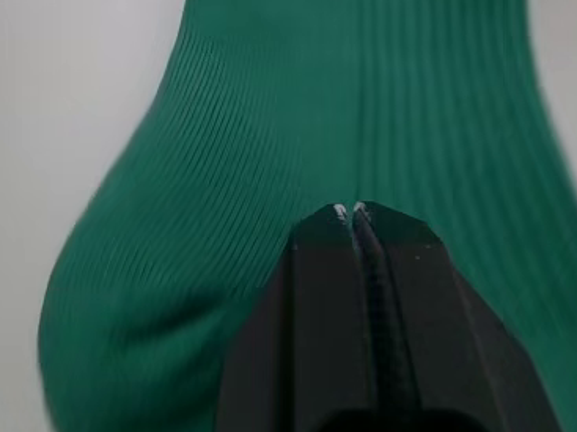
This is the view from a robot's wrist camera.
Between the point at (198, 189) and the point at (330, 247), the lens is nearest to the point at (330, 247).
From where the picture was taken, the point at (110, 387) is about 8.4 cm away.
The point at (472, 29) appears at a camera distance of 13.0 cm.
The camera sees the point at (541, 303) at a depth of 10.3 cm.
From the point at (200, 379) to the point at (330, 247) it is 2.8 cm.
